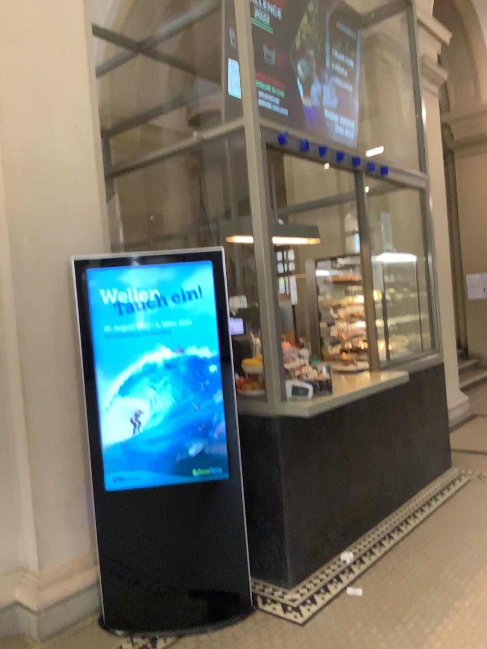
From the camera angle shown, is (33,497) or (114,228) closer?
(33,497)

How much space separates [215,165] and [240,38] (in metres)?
1.10

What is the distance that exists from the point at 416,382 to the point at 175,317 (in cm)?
234

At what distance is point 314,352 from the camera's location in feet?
13.6

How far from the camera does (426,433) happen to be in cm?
444

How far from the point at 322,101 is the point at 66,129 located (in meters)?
2.21

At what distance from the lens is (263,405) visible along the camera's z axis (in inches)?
116

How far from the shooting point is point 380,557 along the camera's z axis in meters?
3.18

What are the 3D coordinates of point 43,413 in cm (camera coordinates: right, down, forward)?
(-102, 46, 276)

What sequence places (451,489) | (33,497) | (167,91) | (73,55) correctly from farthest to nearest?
1. (451,489)
2. (167,91)
3. (73,55)
4. (33,497)

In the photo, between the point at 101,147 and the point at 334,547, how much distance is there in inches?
107

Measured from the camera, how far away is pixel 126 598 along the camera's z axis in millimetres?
2664

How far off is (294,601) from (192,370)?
1277mm

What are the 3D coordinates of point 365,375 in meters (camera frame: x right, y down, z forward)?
(0.78, 0.34, 3.53)

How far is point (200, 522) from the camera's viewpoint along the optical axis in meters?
2.76

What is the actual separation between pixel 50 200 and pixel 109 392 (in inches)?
41.0

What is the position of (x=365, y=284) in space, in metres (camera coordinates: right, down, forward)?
(0.85, -0.27, 3.84)

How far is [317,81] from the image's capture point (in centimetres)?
426

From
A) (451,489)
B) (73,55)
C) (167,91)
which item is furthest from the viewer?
(451,489)

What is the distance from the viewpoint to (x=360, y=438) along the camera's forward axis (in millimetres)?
3602

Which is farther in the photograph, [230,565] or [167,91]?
[167,91]

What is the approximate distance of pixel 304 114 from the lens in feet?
13.3

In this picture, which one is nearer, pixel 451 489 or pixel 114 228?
pixel 114 228
